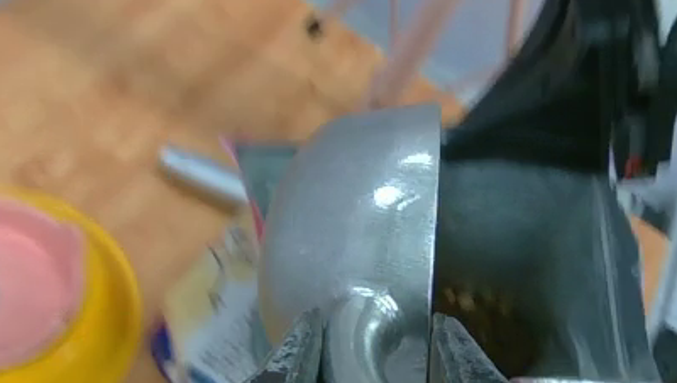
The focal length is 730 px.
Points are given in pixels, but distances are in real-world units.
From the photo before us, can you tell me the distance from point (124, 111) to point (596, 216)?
1.533 ft

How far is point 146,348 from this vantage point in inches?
22.57

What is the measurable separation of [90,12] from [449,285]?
0.457 metres

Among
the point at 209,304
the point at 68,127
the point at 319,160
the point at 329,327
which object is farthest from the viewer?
the point at 68,127

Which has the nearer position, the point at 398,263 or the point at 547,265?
the point at 398,263

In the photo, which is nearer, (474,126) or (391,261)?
(391,261)

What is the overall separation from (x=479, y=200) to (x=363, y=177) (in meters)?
0.286

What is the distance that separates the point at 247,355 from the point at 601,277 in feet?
0.709

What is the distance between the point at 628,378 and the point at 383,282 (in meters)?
0.232

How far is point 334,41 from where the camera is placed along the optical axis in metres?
0.827

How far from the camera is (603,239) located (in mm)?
367

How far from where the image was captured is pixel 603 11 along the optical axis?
26.8 cm

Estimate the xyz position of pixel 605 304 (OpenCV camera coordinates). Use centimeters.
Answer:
(13.5, 5.7, 35.9)

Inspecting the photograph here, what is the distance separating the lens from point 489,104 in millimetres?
339

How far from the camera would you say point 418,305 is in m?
0.146

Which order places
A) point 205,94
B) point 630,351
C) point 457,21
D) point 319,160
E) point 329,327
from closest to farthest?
point 329,327 < point 319,160 < point 630,351 < point 205,94 < point 457,21

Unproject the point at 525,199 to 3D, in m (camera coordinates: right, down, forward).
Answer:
(0.110, 0.005, 0.423)

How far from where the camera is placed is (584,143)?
0.334m

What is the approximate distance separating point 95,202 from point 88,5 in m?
0.229

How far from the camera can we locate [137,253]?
0.617m

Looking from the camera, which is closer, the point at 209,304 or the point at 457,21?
the point at 209,304

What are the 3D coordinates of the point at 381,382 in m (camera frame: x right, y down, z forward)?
(0.007, 0.031, 0.118)

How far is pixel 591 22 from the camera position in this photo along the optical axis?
0.878 feet
